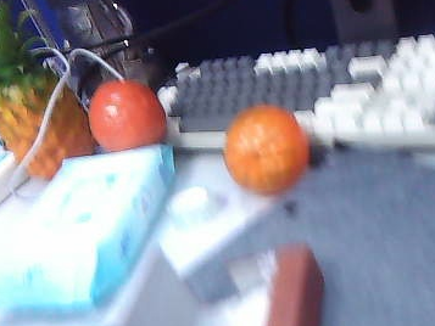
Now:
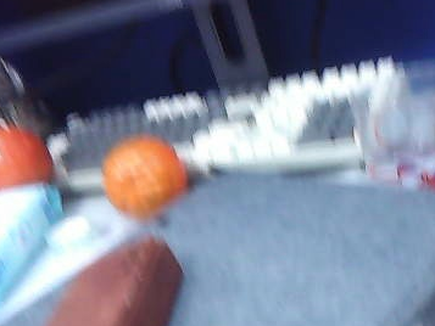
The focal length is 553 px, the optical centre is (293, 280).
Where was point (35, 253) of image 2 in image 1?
[155, 220]
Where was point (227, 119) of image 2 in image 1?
[350, 82]
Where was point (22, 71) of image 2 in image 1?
[132, 14]
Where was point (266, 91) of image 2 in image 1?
[395, 53]
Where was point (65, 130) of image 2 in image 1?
[174, 81]
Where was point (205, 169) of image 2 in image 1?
[328, 141]
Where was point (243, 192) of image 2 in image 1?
[378, 183]
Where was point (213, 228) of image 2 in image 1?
[350, 227]
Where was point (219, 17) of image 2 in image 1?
out of view
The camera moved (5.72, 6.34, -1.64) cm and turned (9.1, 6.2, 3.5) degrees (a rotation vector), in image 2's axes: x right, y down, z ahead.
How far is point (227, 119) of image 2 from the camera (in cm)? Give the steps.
In image 1: (350, 82)
Lens distortion: small
Corrected for the turn = (350, 82) rotated by (-9.1, -6.2, -3.5) degrees = (280, 176)
Shift in y = 176 - 119 = 57 px
Pixels from centre = 176 - 280 = -104 px
Depth = (focal length * move down - pixels from centre * move ahead) / shift = (553 * 6.34 - (-104) * (-1.64)) / 57 = (3506.02 - 170.56) / 57 = 3335.46 / 57 = 58.5 cm
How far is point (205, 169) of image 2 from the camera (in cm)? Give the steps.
In image 1: (328, 141)
Lens distortion: small
Corrected for the turn = (328, 141) rotated by (-9.1, -6.2, -3.5) degrees = (262, 232)
Shift in y = 232 - 169 = 63 px
Pixels from centre = 232 - 280 = -48 px
Depth = (focal length * move down - pixels from centre * move ahead) / shift = (553 * 6.34 - (-48) * (-1.64)) / 63 = (3506.02 - 78.72) / 63 = 3427.3 / 63 = 54.4 cm
